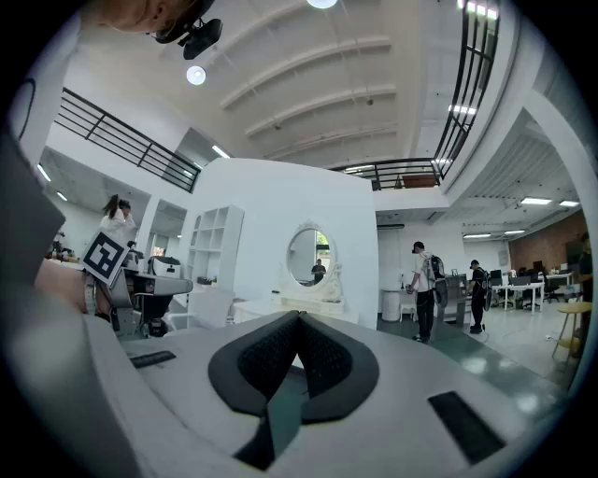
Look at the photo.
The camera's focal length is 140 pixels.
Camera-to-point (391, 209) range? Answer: 2.50 m
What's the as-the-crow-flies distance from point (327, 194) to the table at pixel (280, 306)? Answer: 1.23 m
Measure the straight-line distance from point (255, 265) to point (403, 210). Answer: 2.93 m
